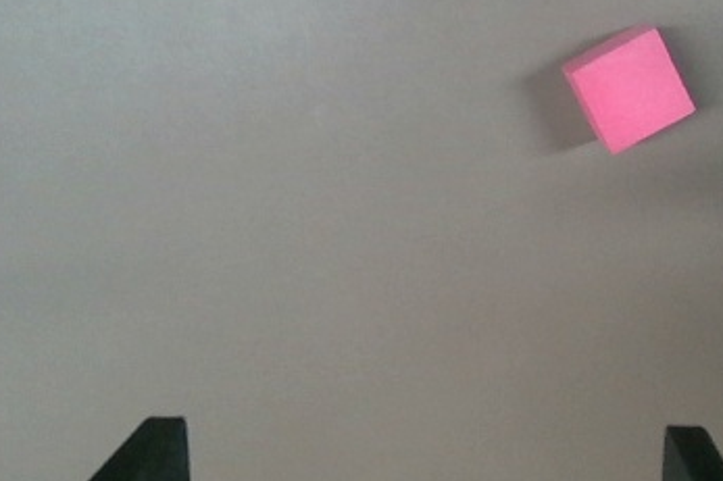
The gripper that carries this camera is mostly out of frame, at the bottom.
(1) What lateral offset separates the red foam cube at (626, 82) from the gripper's fingertips? Roughly is fine.
Solution: The left/right gap between the gripper fingers and the red foam cube at (626, 82) measures 10 centimeters right.
(2) Tell me the distance from the viewpoint to the red foam cube at (626, 82). Roughly is fine.
Solution: Along the camera's viewing axis, the red foam cube at (626, 82) is 50 centimeters out.
